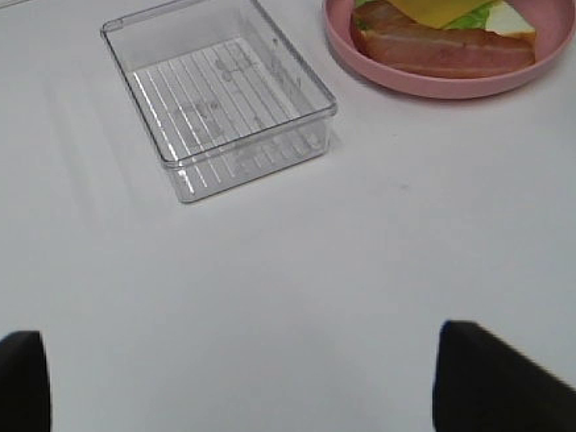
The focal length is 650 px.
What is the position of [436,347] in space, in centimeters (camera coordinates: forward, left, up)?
(39.6, -8.7, -7.7)

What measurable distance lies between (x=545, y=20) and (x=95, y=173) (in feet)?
1.309

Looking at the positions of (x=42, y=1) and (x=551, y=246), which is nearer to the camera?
(x=551, y=246)

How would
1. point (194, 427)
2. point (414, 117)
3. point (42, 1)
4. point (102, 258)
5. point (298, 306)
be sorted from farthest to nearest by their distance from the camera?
point (42, 1), point (414, 117), point (102, 258), point (298, 306), point (194, 427)

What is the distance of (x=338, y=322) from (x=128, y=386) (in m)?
0.132

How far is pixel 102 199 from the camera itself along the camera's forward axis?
0.478 meters

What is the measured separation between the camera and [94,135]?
1.717ft

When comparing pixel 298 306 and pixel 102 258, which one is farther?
pixel 102 258

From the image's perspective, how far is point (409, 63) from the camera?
0.532m

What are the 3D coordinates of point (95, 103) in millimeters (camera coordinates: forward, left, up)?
(548, 166, 97)

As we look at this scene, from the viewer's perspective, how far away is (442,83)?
0.509 meters

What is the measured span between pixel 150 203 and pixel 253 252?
0.090m

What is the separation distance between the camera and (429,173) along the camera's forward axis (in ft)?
1.590

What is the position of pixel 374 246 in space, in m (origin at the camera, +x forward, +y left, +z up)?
(0.443, -0.058, -0.021)

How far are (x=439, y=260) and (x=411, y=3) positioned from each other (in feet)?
0.803

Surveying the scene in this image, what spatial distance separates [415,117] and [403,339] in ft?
0.647

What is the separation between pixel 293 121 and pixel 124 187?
0.138 metres

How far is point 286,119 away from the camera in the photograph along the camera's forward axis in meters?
0.526

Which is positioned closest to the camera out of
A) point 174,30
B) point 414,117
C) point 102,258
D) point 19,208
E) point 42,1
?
point 102,258

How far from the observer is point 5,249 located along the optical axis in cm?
45.1

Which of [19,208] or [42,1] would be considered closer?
[19,208]

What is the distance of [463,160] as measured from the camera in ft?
1.611

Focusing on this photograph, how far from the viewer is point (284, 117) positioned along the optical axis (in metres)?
0.528
